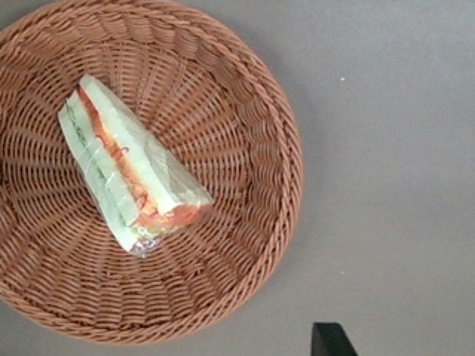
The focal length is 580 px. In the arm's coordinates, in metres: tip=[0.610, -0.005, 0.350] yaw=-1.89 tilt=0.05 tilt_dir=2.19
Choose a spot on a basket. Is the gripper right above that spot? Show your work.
Basket: pixel (31, 235)
Going straight down, the gripper lands at: (183, 128)
Offset right in the image ≈ -0.138 m
Offset up in the image ≈ -0.096 m
Image right, in the arm's axes = (cos(yaw), sin(yaw)) = (cos(-1.89), sin(-1.89)) = (-0.314, -0.949)
Image up, in the arm's axes = (-sin(yaw), cos(yaw)) = (0.949, -0.314)
Move = offset right × image right + offset up × image up = -0.138 × (-0.314, -0.949) + (-0.096) × (0.949, -0.314) = (-0.048, 0.161) m
New position = tip + move = (0.610, -0.005) + (-0.048, 0.161) = (0.562, 0.156) m
Length of the move = √((-0.048)² + 0.161²) = 0.168 m
Lined up (within 0.02 m)? 0.168 ≥ 0.02, so no
